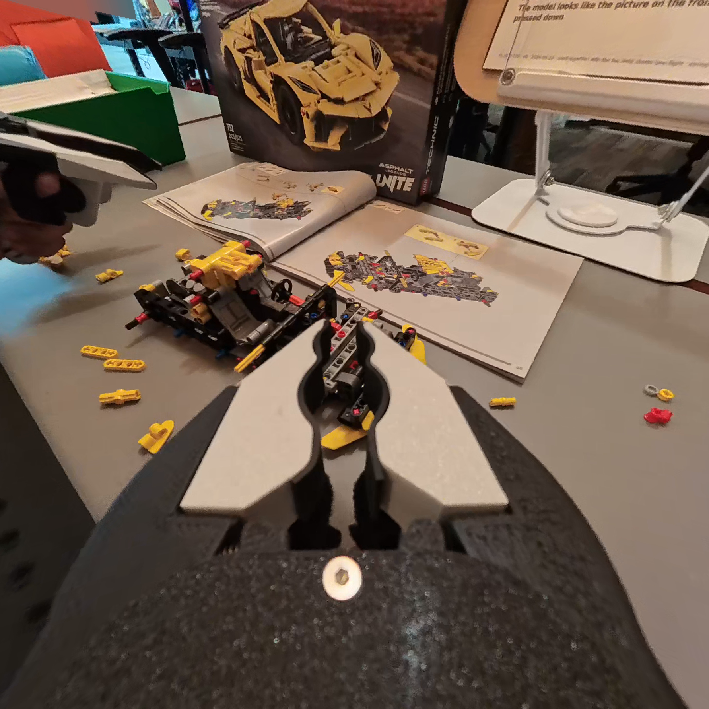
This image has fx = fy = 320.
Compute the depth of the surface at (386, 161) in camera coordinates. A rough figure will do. 16 in
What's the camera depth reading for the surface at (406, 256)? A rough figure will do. 13 in
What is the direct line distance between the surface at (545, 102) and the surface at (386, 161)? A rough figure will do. 7 in
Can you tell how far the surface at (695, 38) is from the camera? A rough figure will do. 9 in
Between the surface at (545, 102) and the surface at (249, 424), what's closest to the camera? the surface at (249, 424)
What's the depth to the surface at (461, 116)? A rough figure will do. 73 in
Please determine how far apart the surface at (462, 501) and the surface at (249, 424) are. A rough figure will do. 2 in
